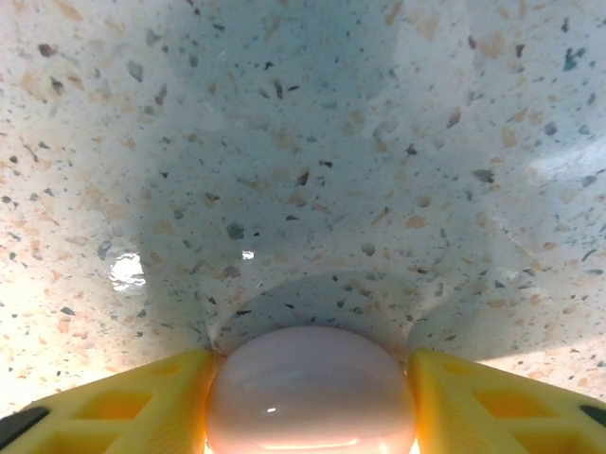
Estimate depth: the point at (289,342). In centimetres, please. 8.0cm
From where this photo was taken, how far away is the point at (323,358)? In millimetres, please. 78mm
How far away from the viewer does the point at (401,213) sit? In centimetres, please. 7.3cm
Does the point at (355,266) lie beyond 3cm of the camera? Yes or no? Yes
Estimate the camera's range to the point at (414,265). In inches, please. 3.1in
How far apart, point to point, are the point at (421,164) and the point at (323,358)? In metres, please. 0.044m
